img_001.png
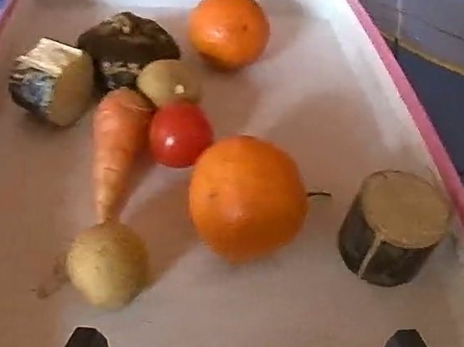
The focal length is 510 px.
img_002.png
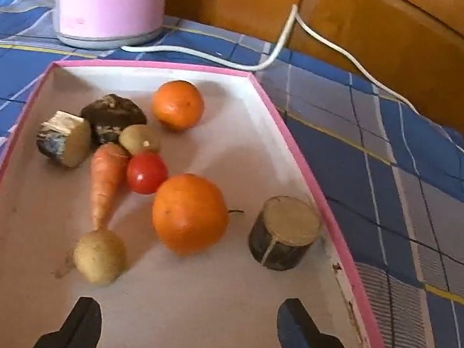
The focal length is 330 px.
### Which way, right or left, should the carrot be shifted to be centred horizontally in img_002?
right

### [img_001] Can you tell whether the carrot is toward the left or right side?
left

